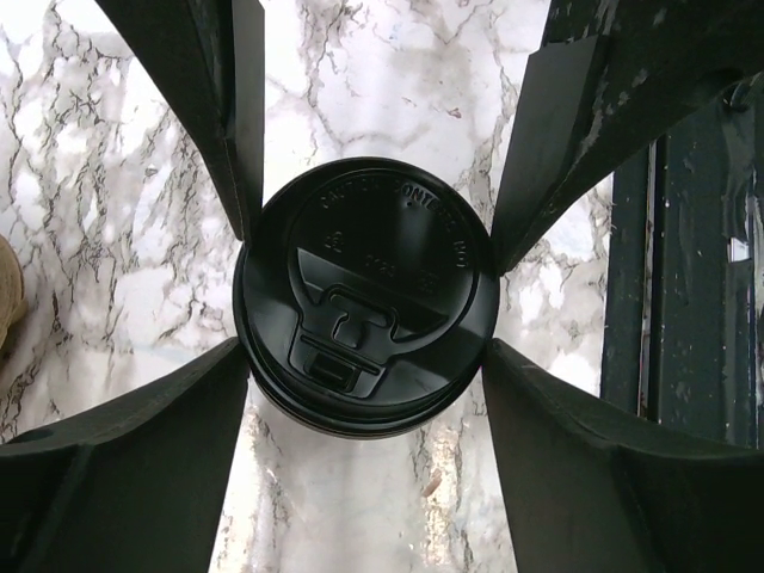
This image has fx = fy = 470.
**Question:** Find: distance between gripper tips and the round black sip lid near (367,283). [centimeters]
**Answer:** Straight-line range from the fingertips to the round black sip lid near (367,283): 2.4 cm.

